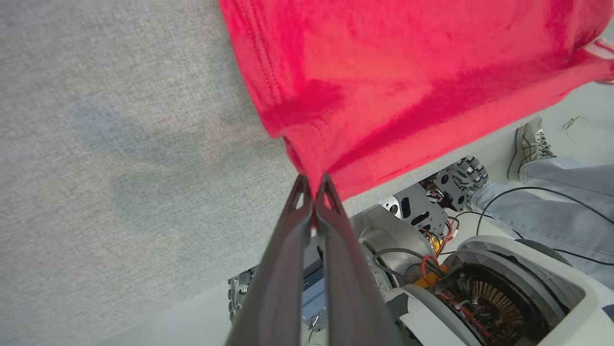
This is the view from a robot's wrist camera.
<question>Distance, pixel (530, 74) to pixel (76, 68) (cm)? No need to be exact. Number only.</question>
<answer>35</answer>
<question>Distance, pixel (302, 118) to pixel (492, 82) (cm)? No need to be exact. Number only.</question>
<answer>19</answer>
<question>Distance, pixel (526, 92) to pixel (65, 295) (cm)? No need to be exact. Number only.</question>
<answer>41</answer>
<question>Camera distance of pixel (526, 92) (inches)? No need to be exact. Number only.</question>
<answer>8</answer>
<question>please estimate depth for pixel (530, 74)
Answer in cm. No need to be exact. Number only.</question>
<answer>22</answer>
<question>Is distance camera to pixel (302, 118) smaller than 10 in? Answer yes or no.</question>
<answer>yes</answer>
